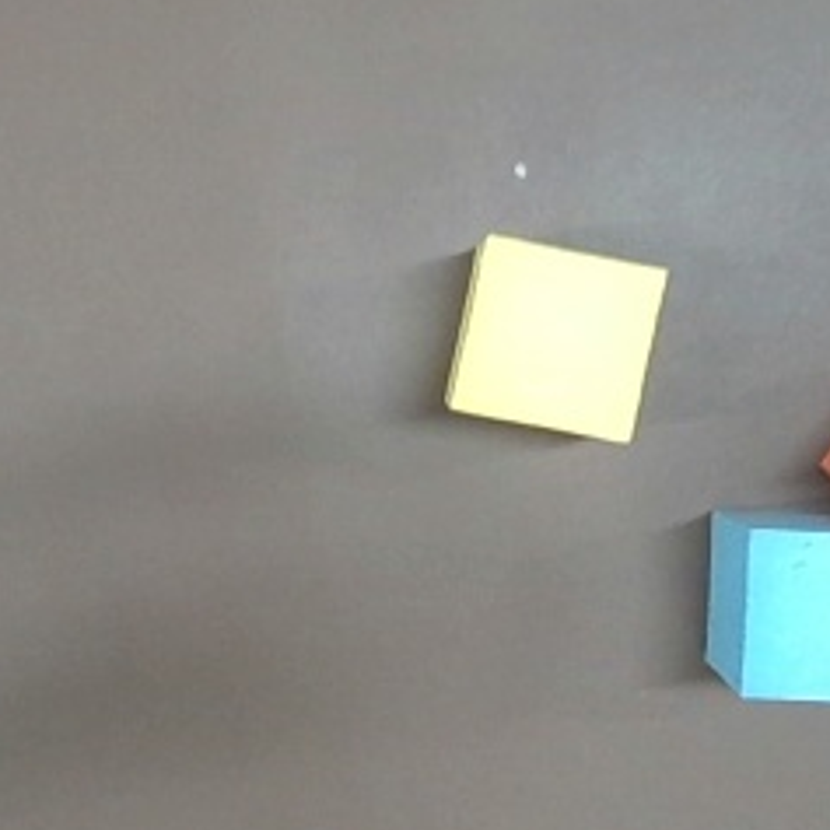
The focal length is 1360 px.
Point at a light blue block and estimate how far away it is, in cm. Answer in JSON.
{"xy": [814, 593], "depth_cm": 46.2}
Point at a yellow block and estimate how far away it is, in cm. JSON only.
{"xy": [558, 327], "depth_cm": 46.1}
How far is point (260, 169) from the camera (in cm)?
52.4
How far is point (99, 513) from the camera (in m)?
0.536
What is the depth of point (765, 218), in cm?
51.3
